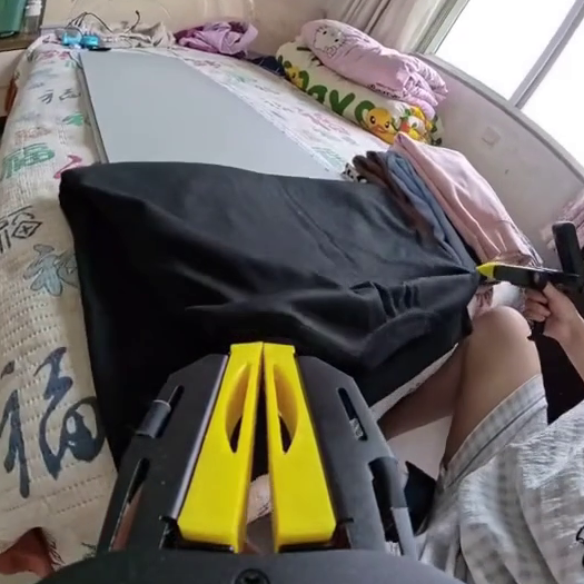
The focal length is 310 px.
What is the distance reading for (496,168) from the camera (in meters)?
1.576

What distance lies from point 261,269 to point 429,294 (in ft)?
0.927

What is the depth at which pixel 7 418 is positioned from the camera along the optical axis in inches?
6.43

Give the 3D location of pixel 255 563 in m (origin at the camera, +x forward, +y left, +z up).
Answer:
(0.041, 0.005, -0.048)

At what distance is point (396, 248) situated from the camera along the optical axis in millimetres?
538

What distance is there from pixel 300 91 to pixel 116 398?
184.8cm

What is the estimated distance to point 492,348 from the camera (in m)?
0.575

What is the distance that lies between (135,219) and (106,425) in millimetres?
197

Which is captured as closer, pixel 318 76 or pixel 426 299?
pixel 426 299

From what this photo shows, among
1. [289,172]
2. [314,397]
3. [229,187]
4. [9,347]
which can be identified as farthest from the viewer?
[289,172]

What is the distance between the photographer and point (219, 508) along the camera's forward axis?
0.185 ft

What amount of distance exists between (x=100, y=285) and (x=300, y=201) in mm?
349

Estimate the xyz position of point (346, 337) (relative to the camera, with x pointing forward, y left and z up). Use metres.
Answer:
(0.326, -0.058, -0.047)

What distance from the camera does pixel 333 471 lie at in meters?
0.068

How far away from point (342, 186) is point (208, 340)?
45.3 centimetres

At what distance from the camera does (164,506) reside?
0.054 metres

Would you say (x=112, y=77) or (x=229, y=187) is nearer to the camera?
(x=229, y=187)

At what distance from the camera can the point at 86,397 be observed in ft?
0.622

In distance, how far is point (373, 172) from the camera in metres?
0.731

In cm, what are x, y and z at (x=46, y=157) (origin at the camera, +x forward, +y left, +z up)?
(37.3, 37.4, 22.8)

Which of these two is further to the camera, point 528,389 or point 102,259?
point 528,389

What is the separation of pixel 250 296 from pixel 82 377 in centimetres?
16.8

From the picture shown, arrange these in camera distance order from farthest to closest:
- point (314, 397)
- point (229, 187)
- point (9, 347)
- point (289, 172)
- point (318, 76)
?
point (318, 76), point (289, 172), point (229, 187), point (9, 347), point (314, 397)
